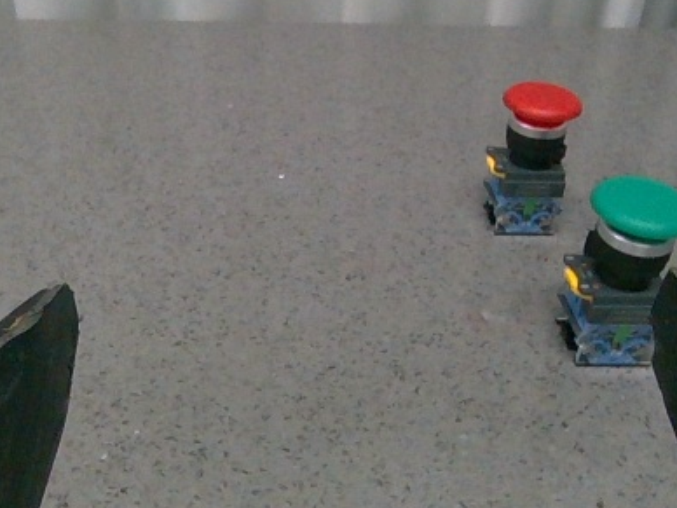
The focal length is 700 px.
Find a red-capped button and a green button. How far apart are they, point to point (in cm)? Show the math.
Red-capped button: pixel (540, 105), depth ≈ 34.1 cm
Green button: pixel (641, 206), depth ≈ 26.6 cm
Difference across the image ≈ 4.6 cm
Depth difference = 34.1 - 26.6 = 7.5 cm
Distance = sqrt(difference across the image^2 + depth difference^2) = sqrt(4.6^2 + 7.5^2) = 8.8 cm
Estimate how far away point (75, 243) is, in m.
0.365
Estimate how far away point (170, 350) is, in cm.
29.9
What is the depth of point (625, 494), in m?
0.240
